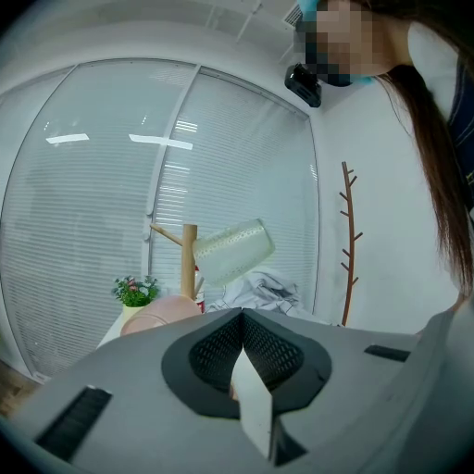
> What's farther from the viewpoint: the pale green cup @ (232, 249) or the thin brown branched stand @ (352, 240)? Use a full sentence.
Given the pale green cup @ (232, 249) and the thin brown branched stand @ (352, 240), the farther one from the lens is the thin brown branched stand.
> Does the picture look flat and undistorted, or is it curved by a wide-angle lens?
It is strongly curved by a wide-angle, fisheye-style lens.
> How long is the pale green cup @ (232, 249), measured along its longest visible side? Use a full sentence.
A ruler laid along the pale green cup @ (232, 249) would read about 9.7cm.
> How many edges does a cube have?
A cube has twelve edges.
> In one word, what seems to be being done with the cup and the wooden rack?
Hanging
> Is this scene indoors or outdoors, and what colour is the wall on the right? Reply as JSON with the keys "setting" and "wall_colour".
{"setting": "indoors", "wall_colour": "white"}
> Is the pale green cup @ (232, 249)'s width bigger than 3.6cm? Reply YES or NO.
YES
